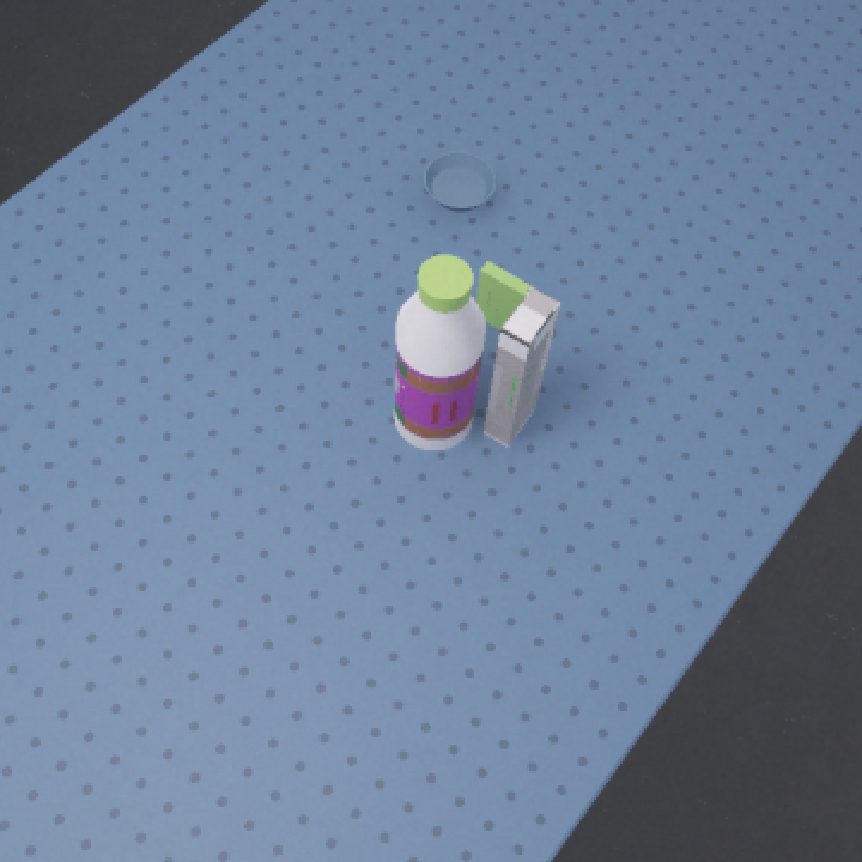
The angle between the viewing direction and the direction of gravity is 29 deg.
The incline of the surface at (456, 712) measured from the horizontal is 0 deg.
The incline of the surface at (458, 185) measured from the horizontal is 0 deg.
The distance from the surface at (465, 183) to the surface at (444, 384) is 23.7 cm.
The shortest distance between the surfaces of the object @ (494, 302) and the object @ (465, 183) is 7.8 cm.
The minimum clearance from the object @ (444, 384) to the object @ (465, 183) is 14.0 cm.
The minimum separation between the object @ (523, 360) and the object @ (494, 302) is 4.4 cm.
